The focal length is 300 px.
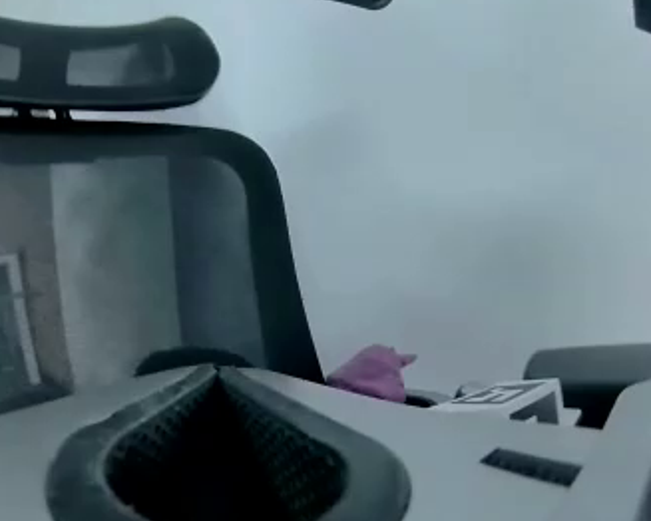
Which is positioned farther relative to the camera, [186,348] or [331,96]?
[331,96]

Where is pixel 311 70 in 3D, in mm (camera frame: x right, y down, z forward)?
(-5, -314, 449)

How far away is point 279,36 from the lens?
0.447 m

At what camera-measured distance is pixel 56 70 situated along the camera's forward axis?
172 mm

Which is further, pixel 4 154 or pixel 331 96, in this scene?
pixel 331 96

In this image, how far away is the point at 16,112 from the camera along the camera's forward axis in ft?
0.495

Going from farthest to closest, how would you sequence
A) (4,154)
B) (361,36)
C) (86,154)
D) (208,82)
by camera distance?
(361,36), (208,82), (86,154), (4,154)

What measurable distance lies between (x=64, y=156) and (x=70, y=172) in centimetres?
1.8

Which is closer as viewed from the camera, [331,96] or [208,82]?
[208,82]

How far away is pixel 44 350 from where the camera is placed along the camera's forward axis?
151mm

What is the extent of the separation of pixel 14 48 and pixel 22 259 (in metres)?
0.215

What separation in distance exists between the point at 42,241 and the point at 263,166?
27.9 centimetres

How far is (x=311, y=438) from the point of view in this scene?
7.4cm

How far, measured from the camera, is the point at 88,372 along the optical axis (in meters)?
0.175

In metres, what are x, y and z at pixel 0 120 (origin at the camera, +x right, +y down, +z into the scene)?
(-0.274, -0.122, 0.138)

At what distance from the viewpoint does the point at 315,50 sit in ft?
1.440

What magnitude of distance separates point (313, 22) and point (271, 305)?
0.464 metres

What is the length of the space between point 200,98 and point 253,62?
254 mm

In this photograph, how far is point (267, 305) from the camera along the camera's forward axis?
0.343 metres

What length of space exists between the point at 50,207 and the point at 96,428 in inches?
8.81

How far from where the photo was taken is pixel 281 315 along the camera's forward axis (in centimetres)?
35.5

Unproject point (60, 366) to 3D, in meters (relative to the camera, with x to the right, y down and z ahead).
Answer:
(-0.185, 0.089, 0.158)

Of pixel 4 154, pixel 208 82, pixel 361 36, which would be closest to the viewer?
pixel 4 154
